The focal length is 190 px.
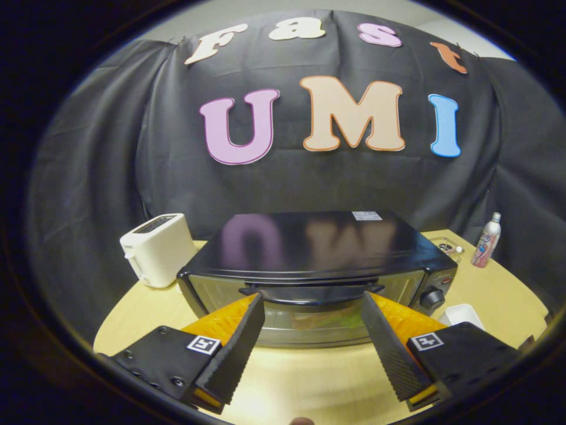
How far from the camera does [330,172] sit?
24.23 inches

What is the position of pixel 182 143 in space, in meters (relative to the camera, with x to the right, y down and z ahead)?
(-0.408, -0.311, 0.644)

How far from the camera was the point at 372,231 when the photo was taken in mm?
256

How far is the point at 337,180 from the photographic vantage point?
2.050 ft

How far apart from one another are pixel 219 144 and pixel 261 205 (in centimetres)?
29.9

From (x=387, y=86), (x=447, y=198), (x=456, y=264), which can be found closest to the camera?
(x=456, y=264)

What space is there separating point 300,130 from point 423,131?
0.456 meters

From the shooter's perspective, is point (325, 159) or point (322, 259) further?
point (325, 159)

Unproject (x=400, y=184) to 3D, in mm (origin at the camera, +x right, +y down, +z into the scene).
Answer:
(420, -123, 604)

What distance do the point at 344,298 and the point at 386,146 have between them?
2.029 feet

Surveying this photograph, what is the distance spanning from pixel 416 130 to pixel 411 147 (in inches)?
3.37

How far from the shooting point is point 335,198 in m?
0.650

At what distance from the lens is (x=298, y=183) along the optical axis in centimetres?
64.5

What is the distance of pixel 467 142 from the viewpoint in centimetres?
48.4

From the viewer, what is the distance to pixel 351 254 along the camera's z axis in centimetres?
19.8

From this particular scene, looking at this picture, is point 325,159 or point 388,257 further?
point 325,159

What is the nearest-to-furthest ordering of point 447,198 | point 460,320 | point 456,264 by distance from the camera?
point 456,264, point 460,320, point 447,198

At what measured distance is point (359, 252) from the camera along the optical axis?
201 mm

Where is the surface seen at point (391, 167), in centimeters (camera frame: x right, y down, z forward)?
(37.5, -18.9, 58.5)

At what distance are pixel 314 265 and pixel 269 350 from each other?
202 millimetres

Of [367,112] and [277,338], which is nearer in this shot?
[277,338]

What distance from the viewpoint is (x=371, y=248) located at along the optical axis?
0.208 metres

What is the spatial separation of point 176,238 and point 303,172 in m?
0.454
